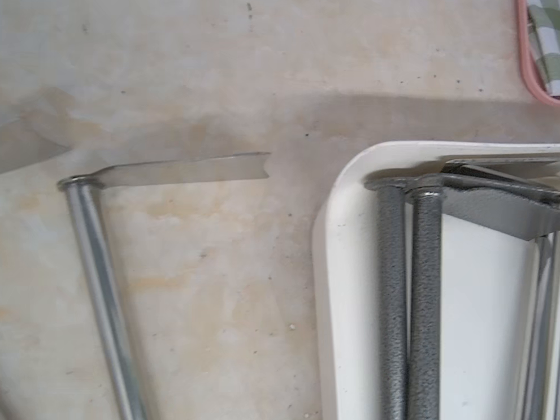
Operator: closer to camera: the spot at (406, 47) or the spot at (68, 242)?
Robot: The spot at (68, 242).
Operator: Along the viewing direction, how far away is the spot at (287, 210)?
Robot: Roughly 11.9 inches.
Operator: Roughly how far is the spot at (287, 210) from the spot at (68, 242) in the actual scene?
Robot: Roughly 6.3 inches.
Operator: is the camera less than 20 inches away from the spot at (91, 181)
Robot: Yep.
